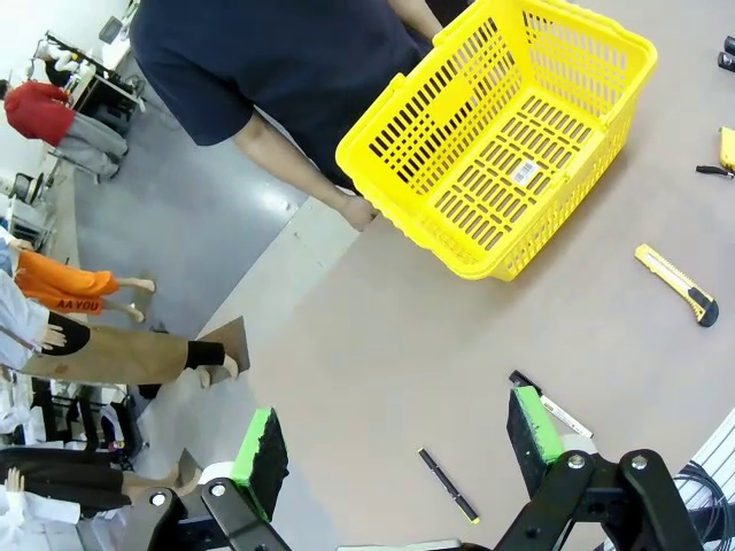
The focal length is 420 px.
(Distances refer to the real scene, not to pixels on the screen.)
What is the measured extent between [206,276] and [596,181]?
2210 mm

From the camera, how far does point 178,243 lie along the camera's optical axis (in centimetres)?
257.3

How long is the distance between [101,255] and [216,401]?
7.307 feet

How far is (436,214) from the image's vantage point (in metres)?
0.620

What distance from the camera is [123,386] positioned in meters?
2.508

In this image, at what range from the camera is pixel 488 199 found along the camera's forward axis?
585 millimetres

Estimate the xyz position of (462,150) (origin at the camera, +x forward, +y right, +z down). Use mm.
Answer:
(607, 149, -198)

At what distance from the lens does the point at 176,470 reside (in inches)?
79.30

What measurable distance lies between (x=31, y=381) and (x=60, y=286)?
0.716 metres

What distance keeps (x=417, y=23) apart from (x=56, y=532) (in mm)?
4088

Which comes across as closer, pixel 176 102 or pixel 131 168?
pixel 176 102

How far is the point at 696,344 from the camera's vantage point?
0.395 metres

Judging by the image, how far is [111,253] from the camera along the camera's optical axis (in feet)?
10.275

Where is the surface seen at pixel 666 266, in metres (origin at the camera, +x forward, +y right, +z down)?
(0.435, 0.386, -0.016)

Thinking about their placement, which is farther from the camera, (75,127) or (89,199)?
(89,199)

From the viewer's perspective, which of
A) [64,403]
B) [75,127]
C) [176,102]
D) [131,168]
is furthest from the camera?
[131,168]

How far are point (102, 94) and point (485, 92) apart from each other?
182.60 inches

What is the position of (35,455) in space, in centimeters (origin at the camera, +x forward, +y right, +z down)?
(113.4, -128.0, 68.0)

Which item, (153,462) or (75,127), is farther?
(75,127)

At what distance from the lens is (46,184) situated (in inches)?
176.92

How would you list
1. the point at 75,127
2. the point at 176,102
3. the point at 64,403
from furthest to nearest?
1. the point at 75,127
2. the point at 64,403
3. the point at 176,102

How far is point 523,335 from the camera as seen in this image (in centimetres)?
51.8

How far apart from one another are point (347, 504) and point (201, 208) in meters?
2.358
